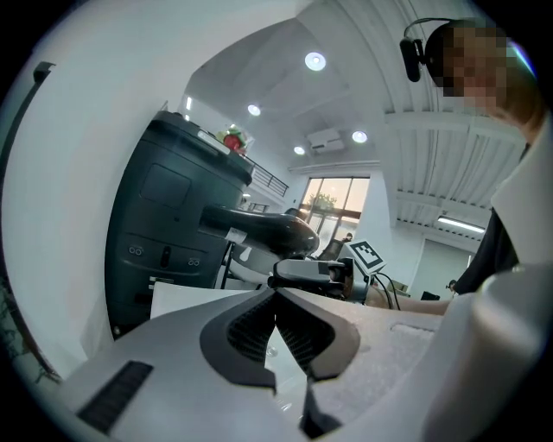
Q1. Which one's nearer, the spot at (386, 236) or the spot at (268, 146)? Return JSON.
A1. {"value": "spot at (386, 236)"}

Q2. Tell me the distance from the camera to the spot at (180, 289). Use centimeters. Return JSON.
A2. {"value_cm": 36}

Q3. Which is at less depth: the spot at (327, 143) or the spot at (367, 133)? Return JSON.
A3. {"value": "spot at (367, 133)"}

